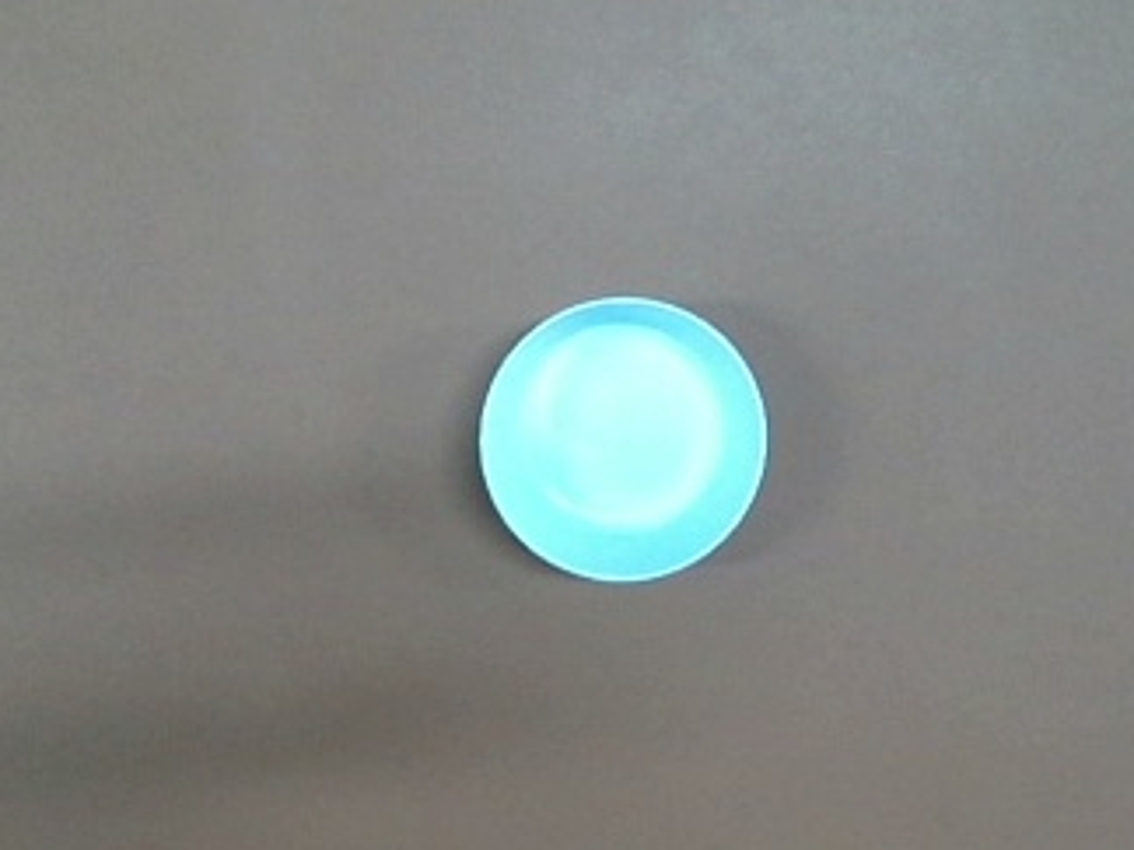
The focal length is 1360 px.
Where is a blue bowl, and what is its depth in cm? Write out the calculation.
Position in the image: (621, 435)
Edges: (481, 440), (764, 440)
Apparent size = 764 - 481 = 283 px
Physical size ~ 12.2 cm
Depth = focal length * physical size / apparent size = 1360 * 12.2 / 283 = 58.6 cm
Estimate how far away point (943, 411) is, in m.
0.599
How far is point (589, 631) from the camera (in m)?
0.631
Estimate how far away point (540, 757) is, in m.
0.648
